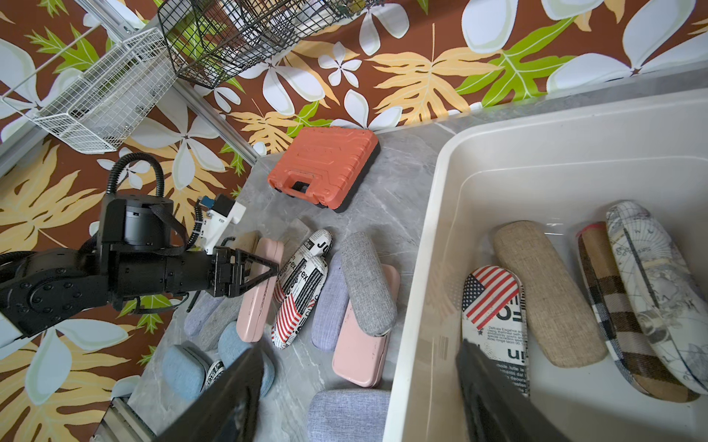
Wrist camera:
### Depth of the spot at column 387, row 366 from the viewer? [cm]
35.6 centimeters

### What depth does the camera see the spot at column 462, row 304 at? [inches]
12.0 inches

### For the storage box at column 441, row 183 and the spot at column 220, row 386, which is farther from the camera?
the storage box at column 441, row 183

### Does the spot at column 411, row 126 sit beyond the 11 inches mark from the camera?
yes

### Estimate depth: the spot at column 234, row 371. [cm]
8.0 centimeters

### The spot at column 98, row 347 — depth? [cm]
57.9 centimeters

